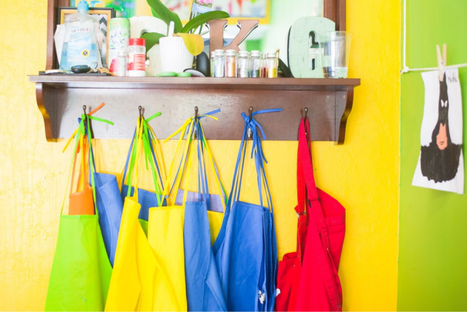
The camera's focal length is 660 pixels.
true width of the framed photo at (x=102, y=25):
0.13 m
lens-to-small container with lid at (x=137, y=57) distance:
1.39 m
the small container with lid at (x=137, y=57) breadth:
0.04 m
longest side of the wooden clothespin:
0.07 m
